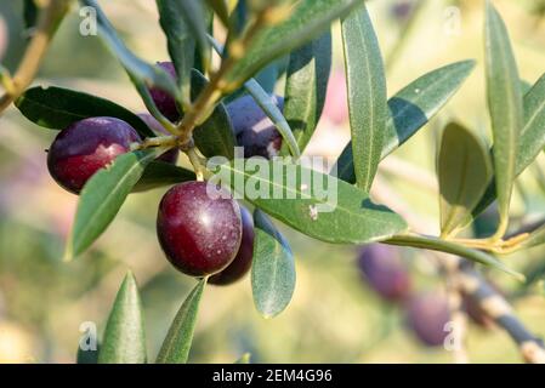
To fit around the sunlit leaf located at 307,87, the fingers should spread 1.0 centimetres.
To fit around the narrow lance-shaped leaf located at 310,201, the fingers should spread 1.3 centimetres.
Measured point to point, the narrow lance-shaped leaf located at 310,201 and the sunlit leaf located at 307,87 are 5.1 centimetres apart.
